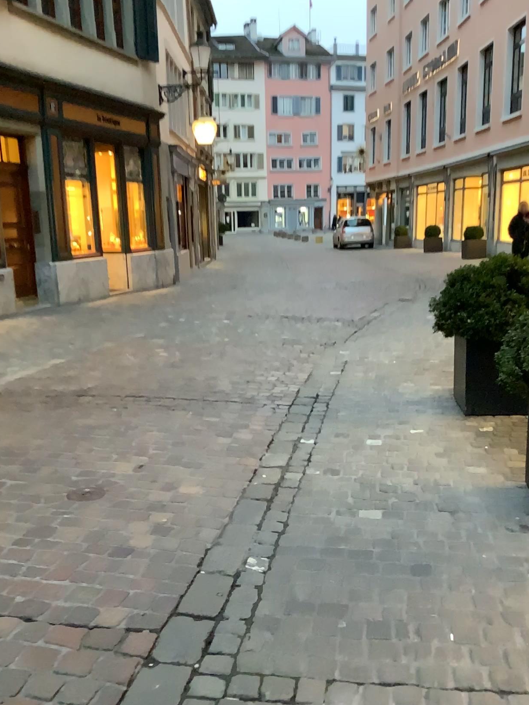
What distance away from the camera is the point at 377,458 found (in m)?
3.68

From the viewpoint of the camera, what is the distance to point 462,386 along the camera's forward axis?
4506 millimetres

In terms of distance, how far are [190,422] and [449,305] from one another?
6.07ft

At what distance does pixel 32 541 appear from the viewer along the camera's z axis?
272cm

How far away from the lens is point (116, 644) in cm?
208

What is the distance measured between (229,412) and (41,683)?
2724 millimetres

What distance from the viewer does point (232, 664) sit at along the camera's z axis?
6.55ft

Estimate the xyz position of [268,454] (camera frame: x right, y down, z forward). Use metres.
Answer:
(0.02, 0.57, 3.78)

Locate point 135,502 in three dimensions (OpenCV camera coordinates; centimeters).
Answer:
(-59, 69, 311)

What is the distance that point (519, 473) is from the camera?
3344mm

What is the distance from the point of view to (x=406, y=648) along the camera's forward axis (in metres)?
2.03

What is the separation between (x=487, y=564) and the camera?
2498 millimetres

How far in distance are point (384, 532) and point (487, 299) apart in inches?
75.7

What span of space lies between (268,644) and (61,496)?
146 centimetres

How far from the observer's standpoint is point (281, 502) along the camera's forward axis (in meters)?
3.16

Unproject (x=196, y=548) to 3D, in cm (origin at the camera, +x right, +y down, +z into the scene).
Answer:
(-27, 78, 272)
